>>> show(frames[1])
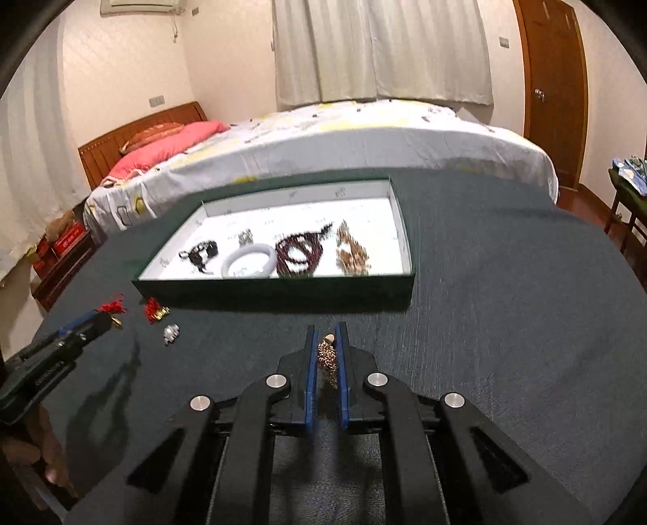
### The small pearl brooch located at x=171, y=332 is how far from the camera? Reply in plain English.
Around 21.1 cm.

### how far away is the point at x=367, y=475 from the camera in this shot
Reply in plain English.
I'd say 11.0 cm.

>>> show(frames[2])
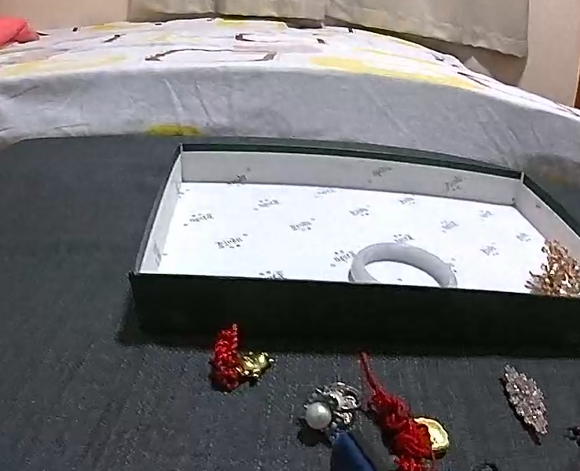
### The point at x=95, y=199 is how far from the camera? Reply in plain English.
Its depth is about 37.4 cm.

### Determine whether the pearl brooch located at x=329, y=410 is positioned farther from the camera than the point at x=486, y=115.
No

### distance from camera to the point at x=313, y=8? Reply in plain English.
182.7 cm.

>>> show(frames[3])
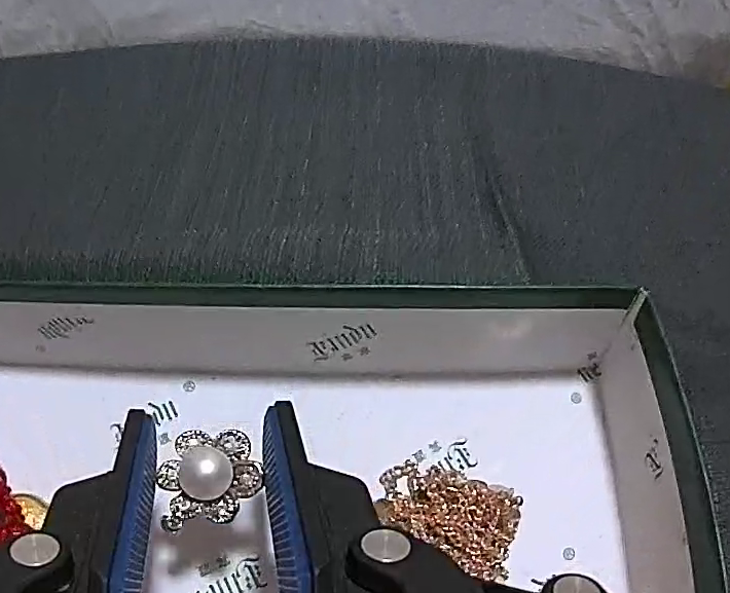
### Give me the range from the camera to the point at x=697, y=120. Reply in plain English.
I'd say 29.2 cm.

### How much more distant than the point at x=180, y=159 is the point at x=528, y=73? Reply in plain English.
5.6 cm, approximately.

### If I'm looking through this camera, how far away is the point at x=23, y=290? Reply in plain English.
About 14.4 cm from the camera.

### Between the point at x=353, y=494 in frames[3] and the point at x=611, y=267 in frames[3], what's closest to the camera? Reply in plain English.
Closer: the point at x=353, y=494 in frames[3]

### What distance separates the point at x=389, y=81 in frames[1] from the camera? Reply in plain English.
137.2 cm from the camera.

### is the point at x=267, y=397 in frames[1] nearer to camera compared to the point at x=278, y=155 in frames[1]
Yes

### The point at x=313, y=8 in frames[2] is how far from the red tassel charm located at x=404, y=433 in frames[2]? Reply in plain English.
It's about 192.4 cm.

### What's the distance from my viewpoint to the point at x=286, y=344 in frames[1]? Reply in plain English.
About 19.4 cm.

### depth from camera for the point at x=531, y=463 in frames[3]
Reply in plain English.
Its depth is about 15.7 cm.

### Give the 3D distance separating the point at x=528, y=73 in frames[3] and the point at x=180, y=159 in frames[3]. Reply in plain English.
The distance is about 18.2 cm.

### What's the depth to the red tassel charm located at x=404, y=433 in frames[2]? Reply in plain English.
The camera is 18.5 cm from the red tassel charm located at x=404, y=433 in frames[2].

